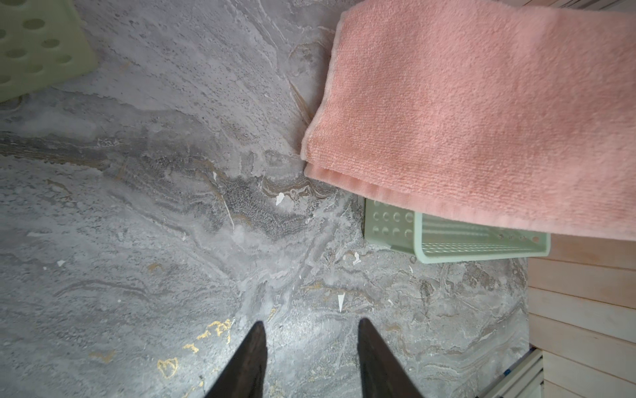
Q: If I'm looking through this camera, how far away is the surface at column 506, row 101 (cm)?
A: From the lens, the surface at column 506, row 101 is about 17.7 cm away.
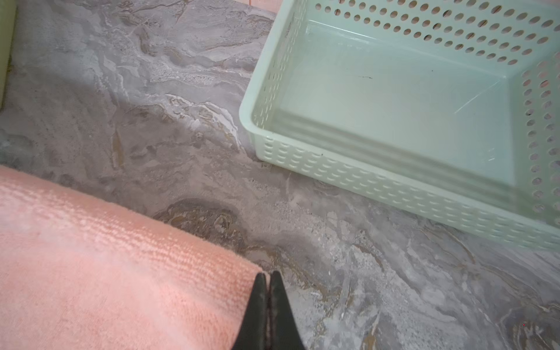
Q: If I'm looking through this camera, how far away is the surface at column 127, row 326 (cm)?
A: From the lens, the surface at column 127, row 326 is about 14.0 cm away.
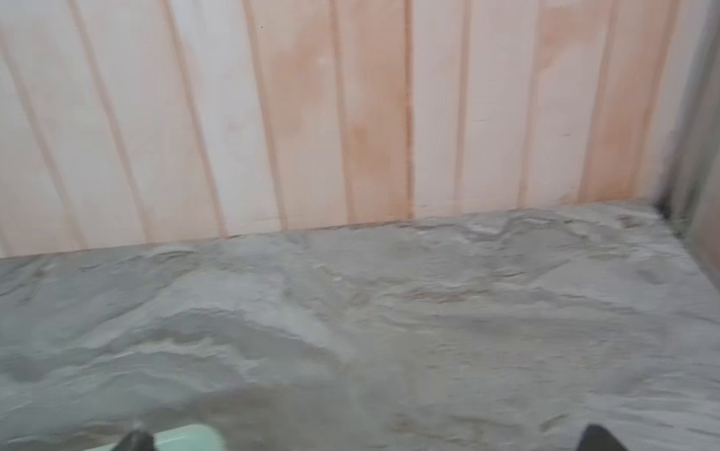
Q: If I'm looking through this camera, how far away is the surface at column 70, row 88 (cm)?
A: From the lens, the surface at column 70, row 88 is about 44.5 cm away.
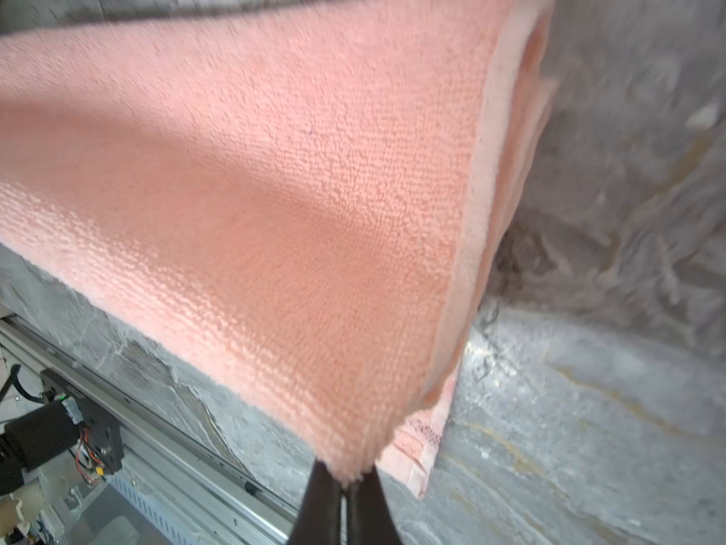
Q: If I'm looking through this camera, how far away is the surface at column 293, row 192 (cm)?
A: From the lens, the surface at column 293, row 192 is about 11.1 cm away.
